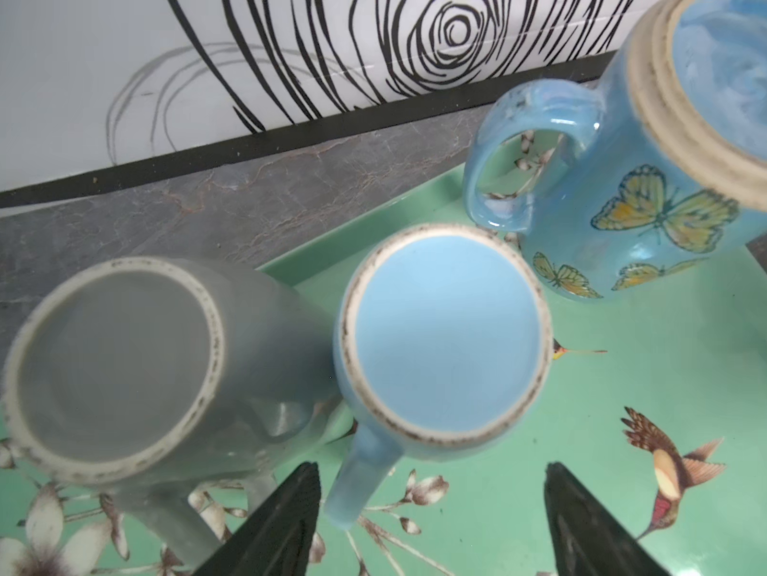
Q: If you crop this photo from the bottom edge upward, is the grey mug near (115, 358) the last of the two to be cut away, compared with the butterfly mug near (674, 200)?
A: no
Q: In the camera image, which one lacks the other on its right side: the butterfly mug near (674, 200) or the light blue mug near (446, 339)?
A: the butterfly mug
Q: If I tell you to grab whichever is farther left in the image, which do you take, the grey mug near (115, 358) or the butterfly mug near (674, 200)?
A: the grey mug
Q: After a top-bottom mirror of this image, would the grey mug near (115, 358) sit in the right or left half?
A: left
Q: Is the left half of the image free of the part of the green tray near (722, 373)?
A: yes
